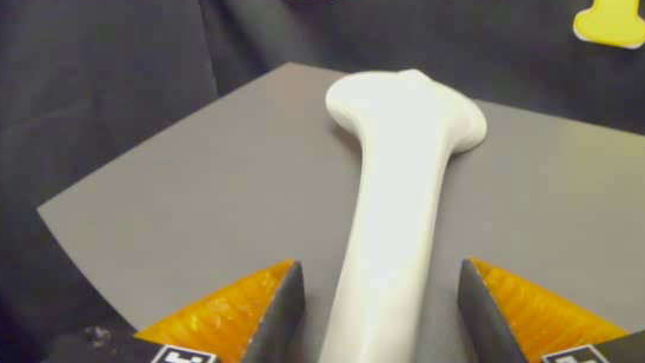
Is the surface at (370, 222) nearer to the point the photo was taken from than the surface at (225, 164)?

yes

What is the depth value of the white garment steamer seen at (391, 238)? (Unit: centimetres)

around 15.8 cm

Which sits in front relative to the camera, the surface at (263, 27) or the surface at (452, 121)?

the surface at (452, 121)

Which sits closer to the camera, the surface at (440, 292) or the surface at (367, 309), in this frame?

the surface at (367, 309)

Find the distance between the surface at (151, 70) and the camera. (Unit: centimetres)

around 74.5 cm

